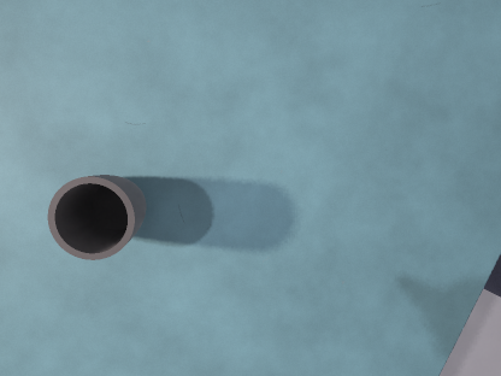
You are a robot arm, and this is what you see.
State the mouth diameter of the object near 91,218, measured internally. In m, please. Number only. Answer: 0.042
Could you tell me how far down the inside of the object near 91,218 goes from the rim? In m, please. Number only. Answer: 0.075
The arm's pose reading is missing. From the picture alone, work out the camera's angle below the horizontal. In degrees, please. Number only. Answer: 85
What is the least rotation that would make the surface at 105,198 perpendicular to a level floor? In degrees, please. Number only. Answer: 90
